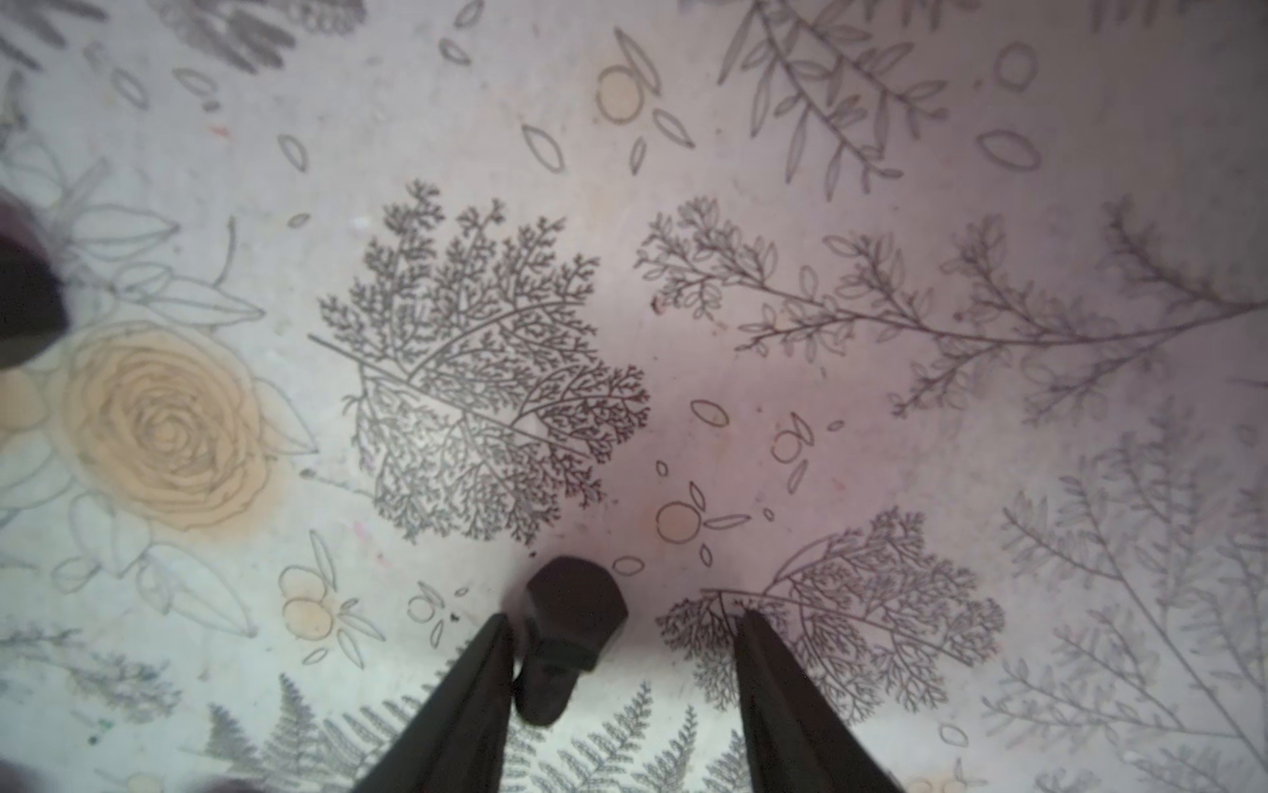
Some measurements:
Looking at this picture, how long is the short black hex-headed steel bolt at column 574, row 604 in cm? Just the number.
3.0
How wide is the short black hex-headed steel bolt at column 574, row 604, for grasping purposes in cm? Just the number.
1.5
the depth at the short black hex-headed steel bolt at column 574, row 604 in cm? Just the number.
8.2
